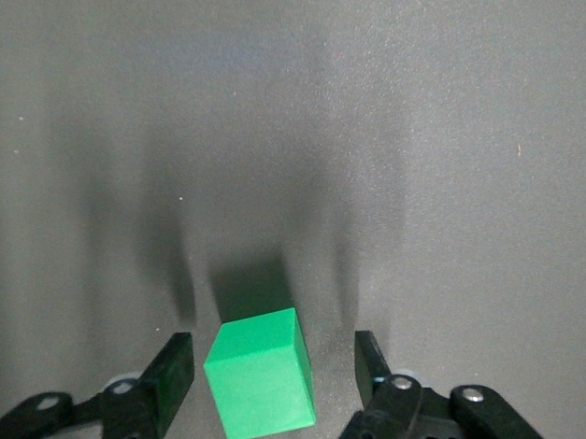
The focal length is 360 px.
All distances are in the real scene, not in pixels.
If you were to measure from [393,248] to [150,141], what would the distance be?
113 mm

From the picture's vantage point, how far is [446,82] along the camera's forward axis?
0.15 m

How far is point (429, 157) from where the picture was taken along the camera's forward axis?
152mm

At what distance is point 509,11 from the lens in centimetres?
14.3

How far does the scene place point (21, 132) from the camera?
151 mm

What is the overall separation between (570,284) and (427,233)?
7.1cm

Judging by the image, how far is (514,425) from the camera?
8.9 centimetres

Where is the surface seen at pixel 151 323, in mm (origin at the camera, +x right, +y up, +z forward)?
(-64, -47, 164)

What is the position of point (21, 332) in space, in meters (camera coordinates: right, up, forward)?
(-0.124, -0.052, 0.165)

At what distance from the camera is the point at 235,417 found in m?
0.13

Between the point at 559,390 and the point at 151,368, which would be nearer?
the point at 151,368

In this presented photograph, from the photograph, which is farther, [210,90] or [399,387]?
[210,90]

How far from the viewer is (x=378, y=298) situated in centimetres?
16.2

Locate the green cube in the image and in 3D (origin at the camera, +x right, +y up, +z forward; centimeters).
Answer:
(259,374), at (-1.2, -5.6, 13.0)

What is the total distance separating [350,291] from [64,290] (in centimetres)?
12.8

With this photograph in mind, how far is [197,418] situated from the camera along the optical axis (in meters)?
0.17

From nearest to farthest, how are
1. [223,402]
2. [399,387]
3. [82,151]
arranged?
[399,387]
[223,402]
[82,151]

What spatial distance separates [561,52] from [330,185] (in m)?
0.11
